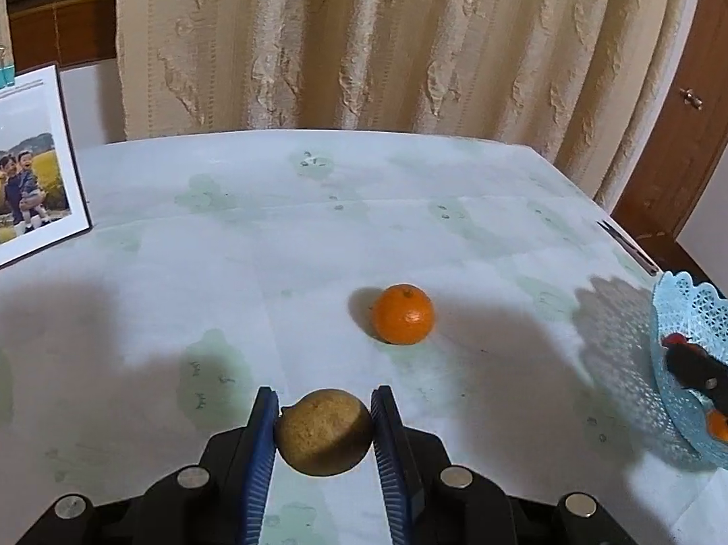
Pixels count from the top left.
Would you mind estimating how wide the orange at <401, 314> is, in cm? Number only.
4.1
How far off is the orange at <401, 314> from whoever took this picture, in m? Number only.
0.244
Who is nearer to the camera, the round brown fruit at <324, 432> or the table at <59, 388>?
round brown fruit
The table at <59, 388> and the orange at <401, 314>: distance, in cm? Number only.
20.9
